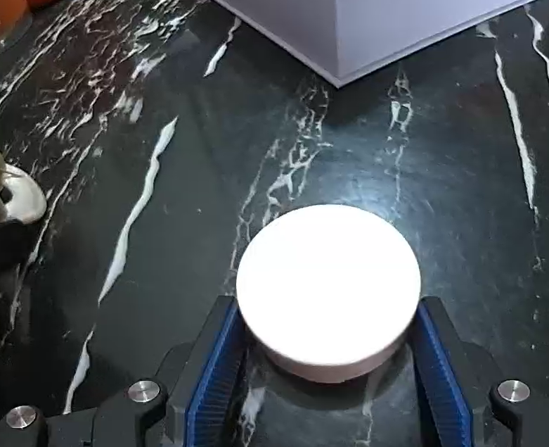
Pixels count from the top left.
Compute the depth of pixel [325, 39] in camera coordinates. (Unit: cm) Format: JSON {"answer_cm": 17.9}
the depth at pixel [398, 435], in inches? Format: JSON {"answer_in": 4.2}
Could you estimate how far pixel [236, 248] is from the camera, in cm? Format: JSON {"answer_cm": 15.0}
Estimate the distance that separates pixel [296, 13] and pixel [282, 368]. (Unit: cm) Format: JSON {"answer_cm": 15.5}
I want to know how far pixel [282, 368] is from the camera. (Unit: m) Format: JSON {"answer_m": 0.114}
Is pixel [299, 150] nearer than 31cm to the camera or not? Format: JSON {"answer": true}
